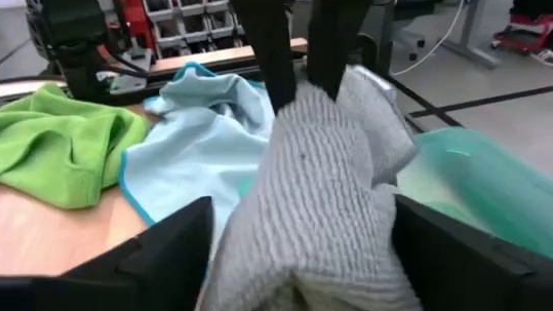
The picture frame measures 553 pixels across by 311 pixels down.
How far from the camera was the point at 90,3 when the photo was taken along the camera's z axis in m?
0.40

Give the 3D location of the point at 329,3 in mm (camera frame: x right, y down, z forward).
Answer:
(17, -48, 104)

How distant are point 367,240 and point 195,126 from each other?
0.32 m

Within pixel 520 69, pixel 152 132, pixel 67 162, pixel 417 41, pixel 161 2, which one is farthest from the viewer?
pixel 417 41

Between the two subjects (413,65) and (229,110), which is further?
(413,65)

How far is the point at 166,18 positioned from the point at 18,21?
155.55 inches

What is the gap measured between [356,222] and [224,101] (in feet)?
1.13

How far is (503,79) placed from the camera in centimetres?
228.7

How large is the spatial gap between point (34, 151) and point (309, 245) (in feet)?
1.31

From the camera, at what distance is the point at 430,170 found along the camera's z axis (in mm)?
293

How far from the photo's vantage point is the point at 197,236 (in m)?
0.08

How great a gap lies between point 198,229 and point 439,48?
3.21 meters

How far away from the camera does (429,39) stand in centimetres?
287.6

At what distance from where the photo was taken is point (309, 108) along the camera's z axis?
11.2cm

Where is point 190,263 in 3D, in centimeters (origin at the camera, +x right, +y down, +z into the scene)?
(-2.1, 2.6, 7.9)

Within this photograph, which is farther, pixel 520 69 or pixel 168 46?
pixel 520 69

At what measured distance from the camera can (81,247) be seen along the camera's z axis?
271 mm

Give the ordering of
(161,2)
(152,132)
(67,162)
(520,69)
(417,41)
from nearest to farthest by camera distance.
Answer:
(67,162) < (152,132) < (161,2) < (520,69) < (417,41)

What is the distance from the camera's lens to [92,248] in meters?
0.27

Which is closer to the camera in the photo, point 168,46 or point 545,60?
point 168,46

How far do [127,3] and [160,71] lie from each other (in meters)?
1.84

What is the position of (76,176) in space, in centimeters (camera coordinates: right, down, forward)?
(-18.5, 1.9, 30.1)

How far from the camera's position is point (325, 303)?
80mm
